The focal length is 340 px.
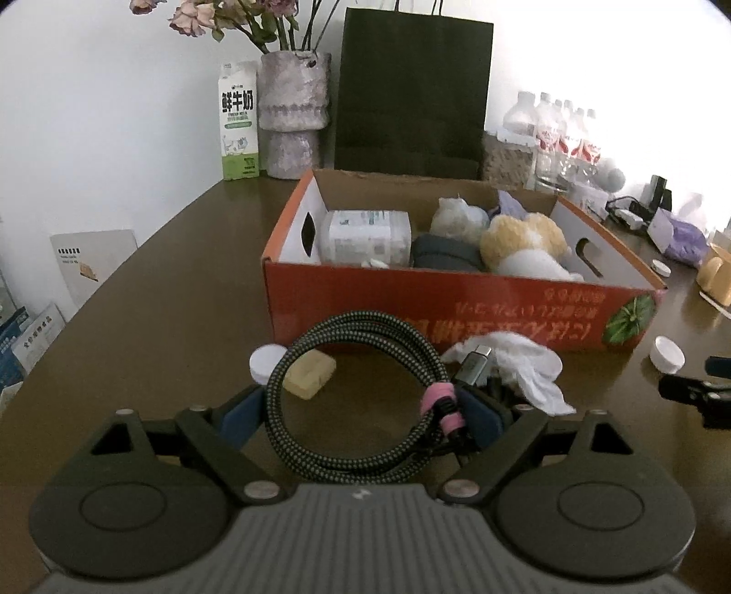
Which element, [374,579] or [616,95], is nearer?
[374,579]

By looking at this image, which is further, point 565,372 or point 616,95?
point 616,95

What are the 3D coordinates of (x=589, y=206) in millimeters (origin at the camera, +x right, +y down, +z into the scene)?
(451, -196, 548)

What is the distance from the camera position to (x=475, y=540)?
0.043 meters

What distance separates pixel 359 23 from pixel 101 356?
58.9 centimetres

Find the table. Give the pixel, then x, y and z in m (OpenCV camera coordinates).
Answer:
(151, 329), at (-0.178, 0.020, 0.248)

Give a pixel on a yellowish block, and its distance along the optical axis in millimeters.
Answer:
(311, 375), 208 millimeters

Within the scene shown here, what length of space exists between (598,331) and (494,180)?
0.430 meters

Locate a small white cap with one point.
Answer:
(267, 361)

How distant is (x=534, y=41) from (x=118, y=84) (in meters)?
0.950

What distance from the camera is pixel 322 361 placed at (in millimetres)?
217

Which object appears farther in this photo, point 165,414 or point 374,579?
point 165,414

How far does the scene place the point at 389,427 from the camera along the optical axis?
19.2 centimetres

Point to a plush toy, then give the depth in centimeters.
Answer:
[526, 242], 27.5 centimeters

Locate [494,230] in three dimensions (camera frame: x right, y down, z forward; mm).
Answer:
(121, -70, 293)

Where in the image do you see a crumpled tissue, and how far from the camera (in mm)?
(521, 366), 181 mm

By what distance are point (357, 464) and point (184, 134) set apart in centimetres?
78.9

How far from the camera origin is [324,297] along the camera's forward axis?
0.207 m

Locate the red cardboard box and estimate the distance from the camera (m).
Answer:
[457, 306], 0.212 m

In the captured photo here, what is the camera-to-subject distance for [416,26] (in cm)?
42.1

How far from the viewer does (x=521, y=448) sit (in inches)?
2.83

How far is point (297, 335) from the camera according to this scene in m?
0.227

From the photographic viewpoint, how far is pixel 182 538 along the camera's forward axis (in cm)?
4.0
